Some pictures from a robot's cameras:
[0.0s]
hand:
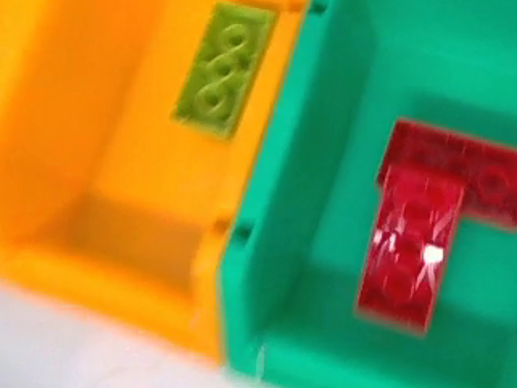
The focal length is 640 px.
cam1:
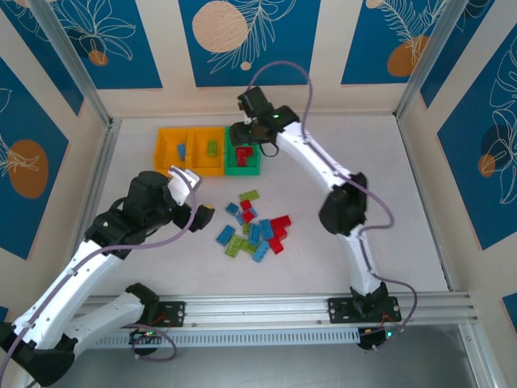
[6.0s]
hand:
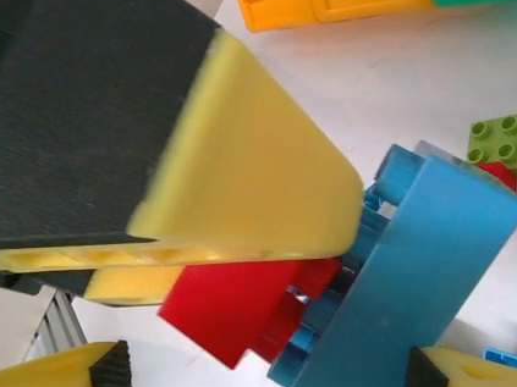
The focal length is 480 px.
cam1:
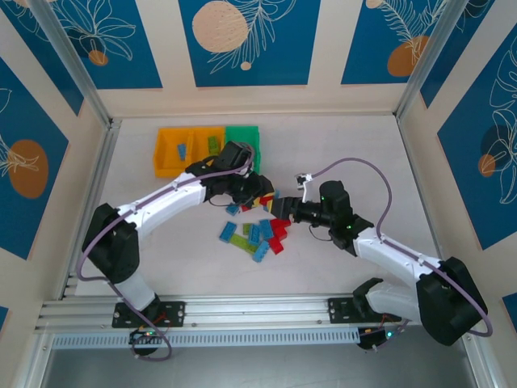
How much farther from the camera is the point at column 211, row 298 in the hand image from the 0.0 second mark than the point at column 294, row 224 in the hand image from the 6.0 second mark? 16 centimeters.
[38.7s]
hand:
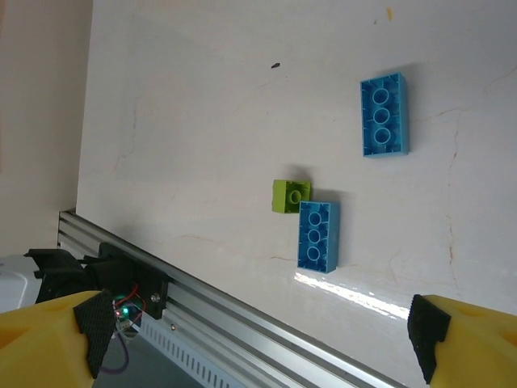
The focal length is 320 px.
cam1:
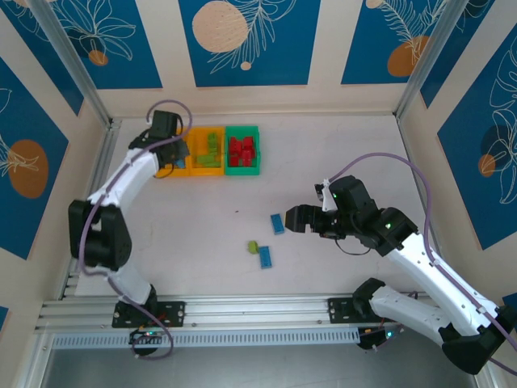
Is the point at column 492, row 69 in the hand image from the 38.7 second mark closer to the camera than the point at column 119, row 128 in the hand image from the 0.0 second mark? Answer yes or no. Yes.
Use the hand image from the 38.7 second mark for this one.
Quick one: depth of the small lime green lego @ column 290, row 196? Approx. 30 centimeters.
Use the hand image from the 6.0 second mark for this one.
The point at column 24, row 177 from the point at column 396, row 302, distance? Approx. 7 centimeters.
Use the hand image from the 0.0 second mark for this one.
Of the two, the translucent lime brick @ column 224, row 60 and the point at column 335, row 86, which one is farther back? The translucent lime brick @ column 224, row 60.
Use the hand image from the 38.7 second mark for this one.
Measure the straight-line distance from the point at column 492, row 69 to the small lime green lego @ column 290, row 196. Approx. 18 centimeters.
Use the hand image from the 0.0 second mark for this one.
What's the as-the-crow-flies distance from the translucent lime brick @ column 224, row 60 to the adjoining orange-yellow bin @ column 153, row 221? Approx. 9 centimeters.
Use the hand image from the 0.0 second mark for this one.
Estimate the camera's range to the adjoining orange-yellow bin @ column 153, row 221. Approx. 32 centimeters.
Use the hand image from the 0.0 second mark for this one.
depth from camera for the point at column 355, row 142 Approx. 30 centimeters.
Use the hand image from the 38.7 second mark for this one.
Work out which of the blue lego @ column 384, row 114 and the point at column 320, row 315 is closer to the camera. The blue lego @ column 384, row 114.
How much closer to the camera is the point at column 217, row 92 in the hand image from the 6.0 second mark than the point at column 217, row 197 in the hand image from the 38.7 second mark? 33 centimeters.
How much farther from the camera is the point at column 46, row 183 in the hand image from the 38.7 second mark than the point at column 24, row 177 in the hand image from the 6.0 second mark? 62 centimeters.
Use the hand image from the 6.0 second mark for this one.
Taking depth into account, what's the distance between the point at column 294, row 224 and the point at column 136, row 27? Approx. 4 centimeters.
